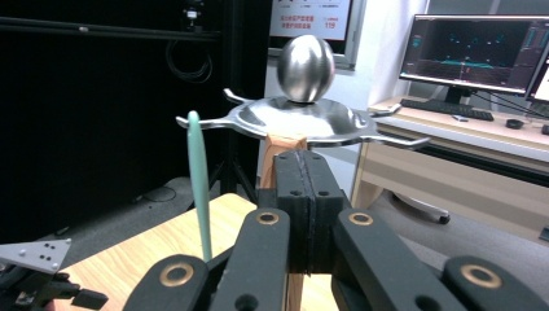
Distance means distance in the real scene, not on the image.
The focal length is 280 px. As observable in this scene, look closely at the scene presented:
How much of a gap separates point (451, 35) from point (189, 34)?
1.322 meters

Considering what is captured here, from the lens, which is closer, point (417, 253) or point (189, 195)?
point (417, 253)

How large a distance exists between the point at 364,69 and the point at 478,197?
0.771 m

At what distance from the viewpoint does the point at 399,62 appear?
1607 mm

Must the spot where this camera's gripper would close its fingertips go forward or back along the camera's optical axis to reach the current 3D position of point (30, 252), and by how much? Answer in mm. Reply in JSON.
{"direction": "forward", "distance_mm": 208}

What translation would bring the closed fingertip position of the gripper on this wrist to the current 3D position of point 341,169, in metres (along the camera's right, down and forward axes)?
(0.373, 0.072, 1.485)

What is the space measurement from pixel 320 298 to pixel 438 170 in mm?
1061

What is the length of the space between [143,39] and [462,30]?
5.135 ft

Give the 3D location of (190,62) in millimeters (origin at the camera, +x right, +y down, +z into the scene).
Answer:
(-450, -503, 1526)

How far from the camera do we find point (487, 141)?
1.087 m

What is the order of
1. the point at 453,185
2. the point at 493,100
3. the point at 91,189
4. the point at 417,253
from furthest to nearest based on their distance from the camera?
the point at 493,100 → the point at 417,253 → the point at 91,189 → the point at 453,185

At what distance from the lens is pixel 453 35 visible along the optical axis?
1431 mm

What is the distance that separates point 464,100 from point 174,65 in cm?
162.5

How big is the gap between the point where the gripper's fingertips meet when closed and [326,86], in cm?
5.9

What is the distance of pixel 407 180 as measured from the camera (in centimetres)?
140.4

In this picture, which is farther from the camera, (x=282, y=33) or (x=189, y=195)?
(x=189, y=195)

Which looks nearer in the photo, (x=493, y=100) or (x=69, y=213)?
(x=69, y=213)

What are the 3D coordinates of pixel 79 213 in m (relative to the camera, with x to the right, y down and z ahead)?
(-0.948, 0.282, 1.363)

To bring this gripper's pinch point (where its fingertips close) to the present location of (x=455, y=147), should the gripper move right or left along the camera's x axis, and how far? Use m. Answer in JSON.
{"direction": "right", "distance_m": 0.762}

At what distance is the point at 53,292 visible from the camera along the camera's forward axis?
364 millimetres

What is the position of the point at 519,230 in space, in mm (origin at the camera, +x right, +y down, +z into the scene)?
(1017, 309, 1154)

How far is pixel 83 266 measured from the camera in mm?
540

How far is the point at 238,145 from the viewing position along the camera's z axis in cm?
179.0

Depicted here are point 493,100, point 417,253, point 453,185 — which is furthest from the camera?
point 493,100

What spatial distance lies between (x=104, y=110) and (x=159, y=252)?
968mm

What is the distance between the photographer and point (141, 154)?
151.8 cm

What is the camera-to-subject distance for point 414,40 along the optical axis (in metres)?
1.547
